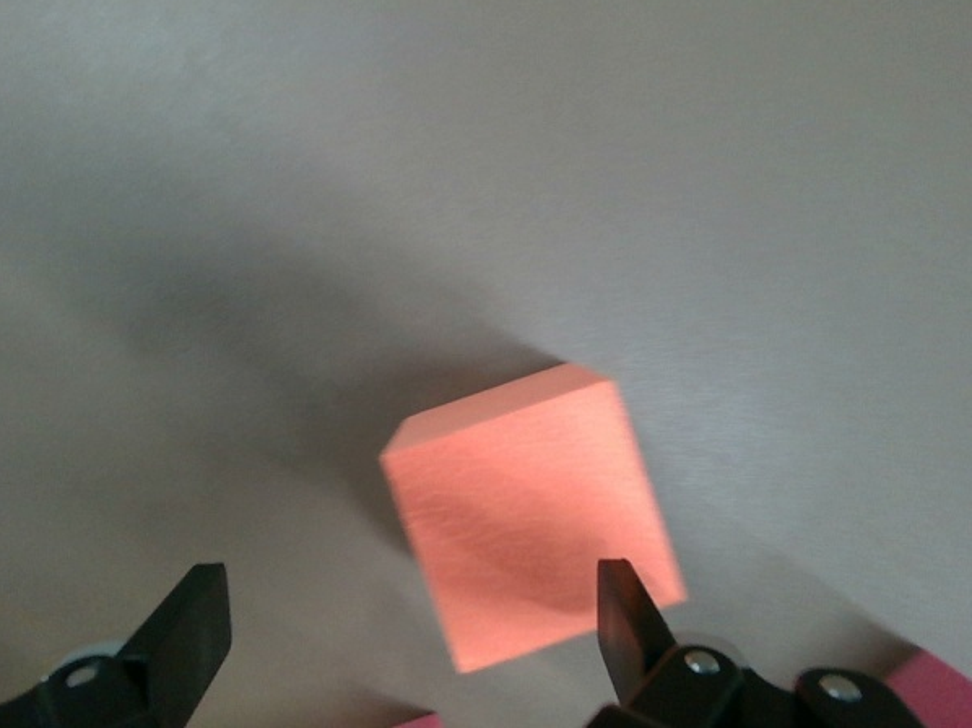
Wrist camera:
If the gripper closed right now aiming at the pink block at 937,694, on which side of the pink block at 937,694, from the camera's view, would the gripper close, right or left?
Left.
Measuring each object's horizontal distance from the right edge of the image, which is closer, the pink block at 937,694 or the orange block at 519,480?
The pink block.
